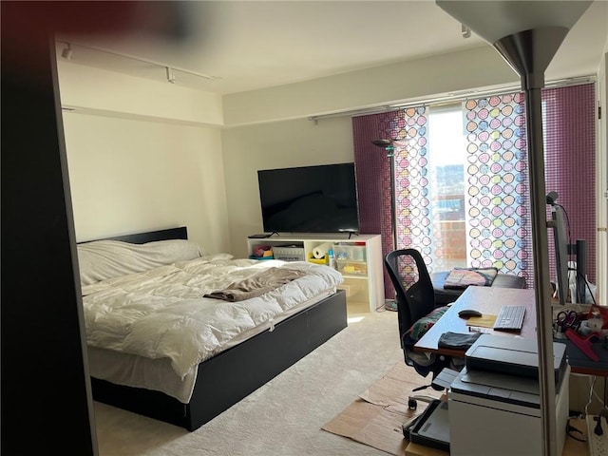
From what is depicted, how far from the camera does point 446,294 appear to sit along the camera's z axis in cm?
365

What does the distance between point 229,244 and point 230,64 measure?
2602mm

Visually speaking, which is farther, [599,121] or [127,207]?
[127,207]

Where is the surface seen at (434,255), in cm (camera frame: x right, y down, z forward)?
(136, 28, 472)

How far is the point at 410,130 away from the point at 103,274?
127 inches

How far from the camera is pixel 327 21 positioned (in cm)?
312

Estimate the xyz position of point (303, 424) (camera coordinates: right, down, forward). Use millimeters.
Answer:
(-3, 1142, 2646)

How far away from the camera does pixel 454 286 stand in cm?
366

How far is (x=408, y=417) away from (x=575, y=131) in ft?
9.05

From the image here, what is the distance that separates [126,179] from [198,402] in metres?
2.81

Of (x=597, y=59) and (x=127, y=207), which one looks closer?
(x=597, y=59)

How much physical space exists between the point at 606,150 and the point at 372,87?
221cm

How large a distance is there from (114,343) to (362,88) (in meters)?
3.25

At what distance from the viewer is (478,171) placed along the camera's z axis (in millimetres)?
4262

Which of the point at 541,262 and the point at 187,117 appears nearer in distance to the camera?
the point at 541,262

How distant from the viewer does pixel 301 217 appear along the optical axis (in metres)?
5.18

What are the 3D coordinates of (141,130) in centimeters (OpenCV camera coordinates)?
(-173, -104, 484)

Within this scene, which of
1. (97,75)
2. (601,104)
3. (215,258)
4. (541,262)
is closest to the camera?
(541,262)

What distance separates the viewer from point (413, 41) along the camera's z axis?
12.1 feet

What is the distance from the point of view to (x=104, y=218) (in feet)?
14.6

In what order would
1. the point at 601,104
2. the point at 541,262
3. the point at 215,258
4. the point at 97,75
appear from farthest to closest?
the point at 215,258 > the point at 97,75 > the point at 601,104 > the point at 541,262

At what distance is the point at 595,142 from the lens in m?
3.70

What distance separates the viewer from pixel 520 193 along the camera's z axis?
4.10 m
